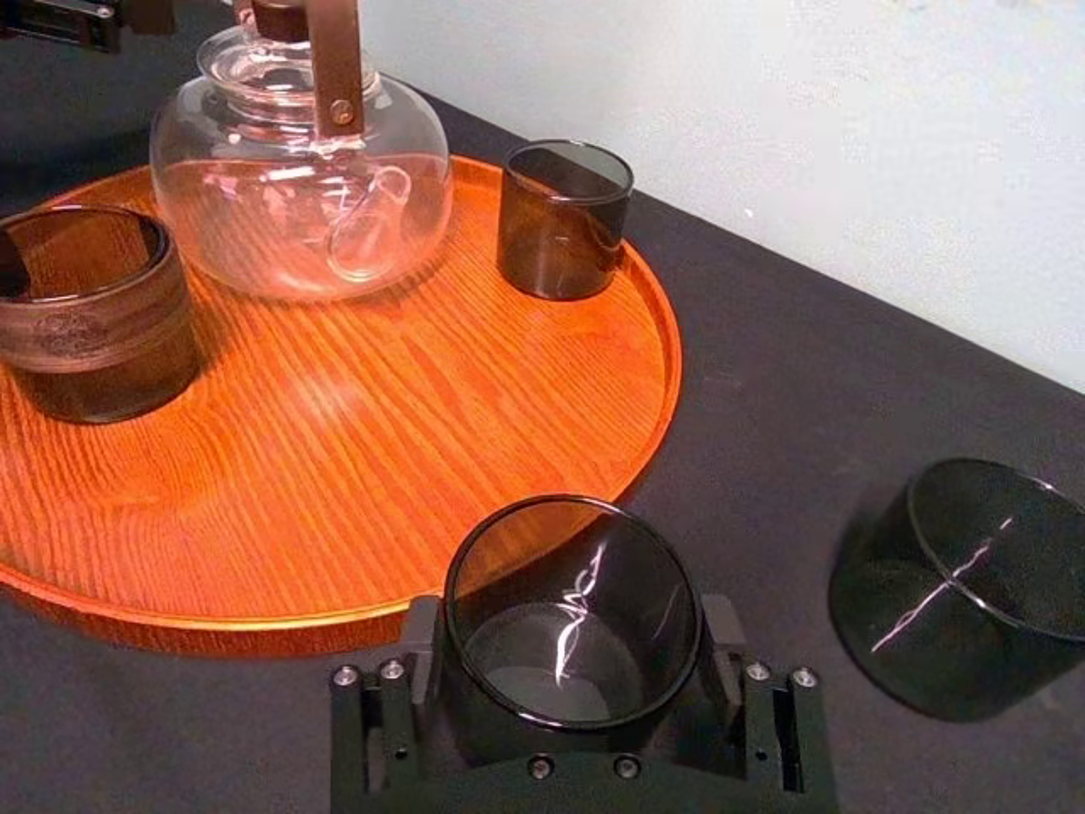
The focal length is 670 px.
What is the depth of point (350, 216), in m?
0.292
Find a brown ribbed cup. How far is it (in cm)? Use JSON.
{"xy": [85, 316], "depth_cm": 22.4}
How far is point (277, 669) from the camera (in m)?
0.203
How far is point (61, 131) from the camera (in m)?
0.439
